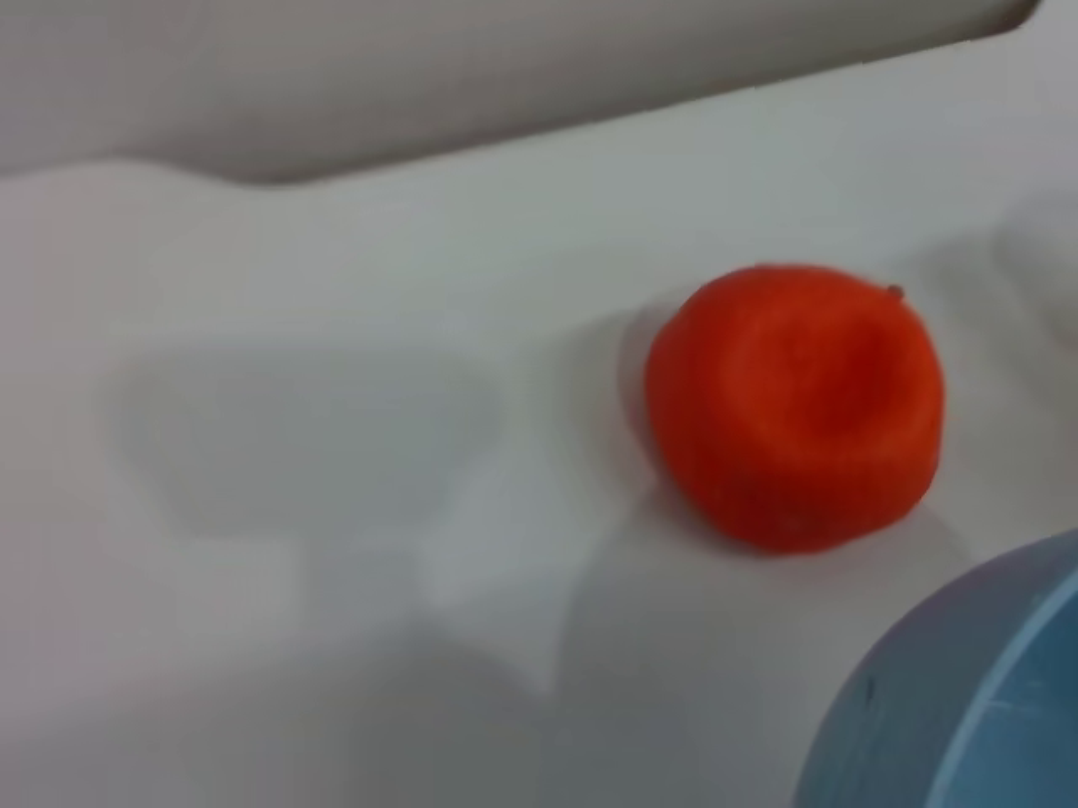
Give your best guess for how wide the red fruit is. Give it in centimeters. 7.6 cm
